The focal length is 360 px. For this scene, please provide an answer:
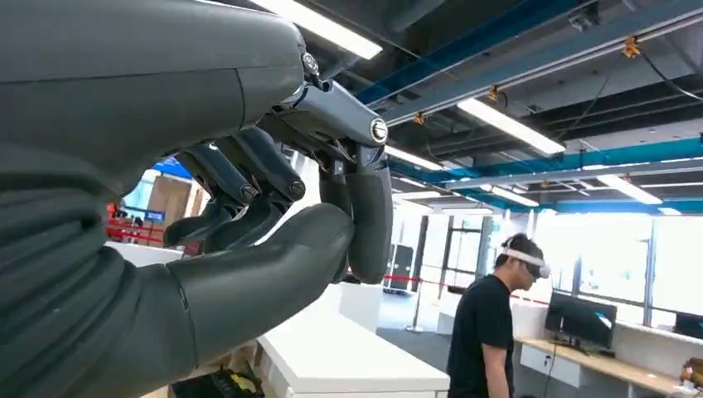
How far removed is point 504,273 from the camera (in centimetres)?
164.5
